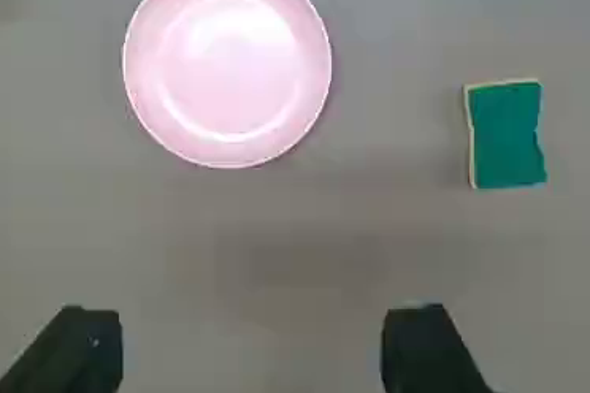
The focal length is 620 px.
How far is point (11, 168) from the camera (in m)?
0.622
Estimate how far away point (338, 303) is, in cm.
63.1
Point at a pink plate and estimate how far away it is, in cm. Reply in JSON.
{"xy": [229, 54], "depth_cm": 60.0}
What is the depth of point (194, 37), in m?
0.599
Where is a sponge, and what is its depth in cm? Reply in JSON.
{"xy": [503, 110], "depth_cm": 58.1}
